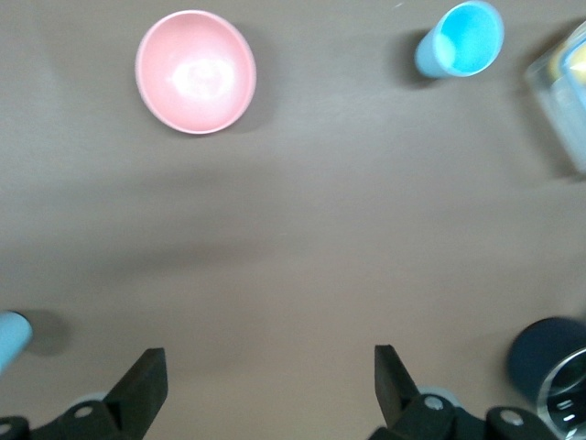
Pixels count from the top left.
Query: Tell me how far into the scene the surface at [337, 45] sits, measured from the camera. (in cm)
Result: 46.0 cm.
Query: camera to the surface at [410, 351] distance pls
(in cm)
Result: 57.5 cm.
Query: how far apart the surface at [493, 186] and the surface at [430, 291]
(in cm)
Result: Straight line: 18.4 cm.
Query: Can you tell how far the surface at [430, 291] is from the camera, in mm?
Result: 552 mm or so.
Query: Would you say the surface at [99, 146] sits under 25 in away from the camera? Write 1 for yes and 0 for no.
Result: 1
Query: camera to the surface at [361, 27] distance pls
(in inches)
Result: 18.0 in.
